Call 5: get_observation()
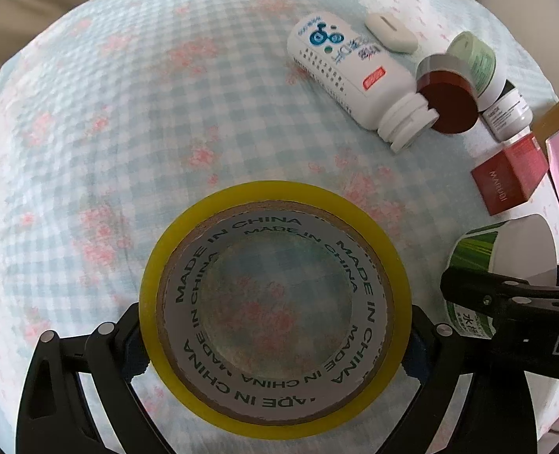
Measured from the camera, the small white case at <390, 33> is 15 cm away.
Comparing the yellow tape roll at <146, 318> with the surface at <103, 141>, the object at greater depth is the surface at <103, 141>.
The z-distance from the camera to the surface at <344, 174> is 13 cm.
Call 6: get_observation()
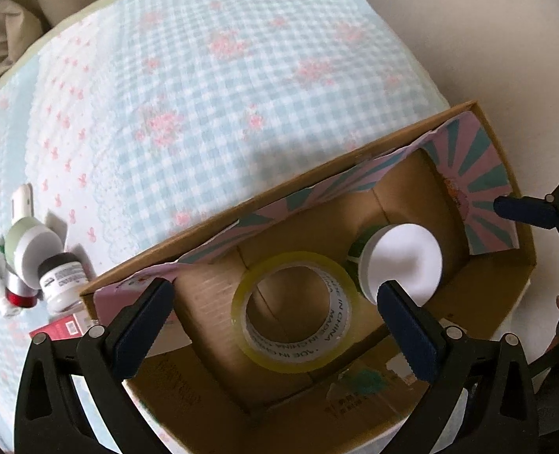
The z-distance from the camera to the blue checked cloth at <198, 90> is 21 cm.
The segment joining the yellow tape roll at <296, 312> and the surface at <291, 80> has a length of 22 cm.
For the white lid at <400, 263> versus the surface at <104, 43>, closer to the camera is the white lid at <400, 263>.
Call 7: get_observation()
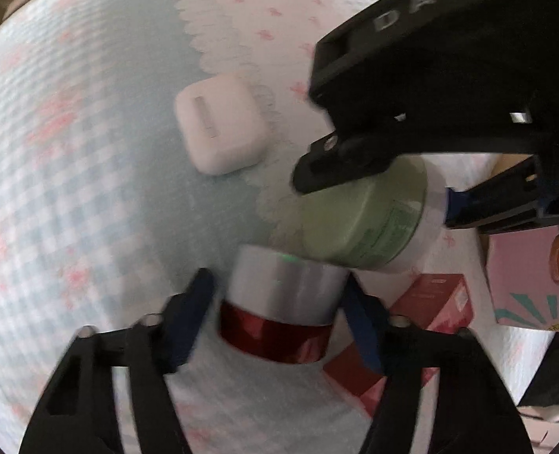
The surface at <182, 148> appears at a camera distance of 10 cm.
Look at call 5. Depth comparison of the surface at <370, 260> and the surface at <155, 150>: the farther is the surface at <155, 150>.
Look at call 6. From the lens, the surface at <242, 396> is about 18 cm away.
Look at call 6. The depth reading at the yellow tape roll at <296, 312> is 19 cm.
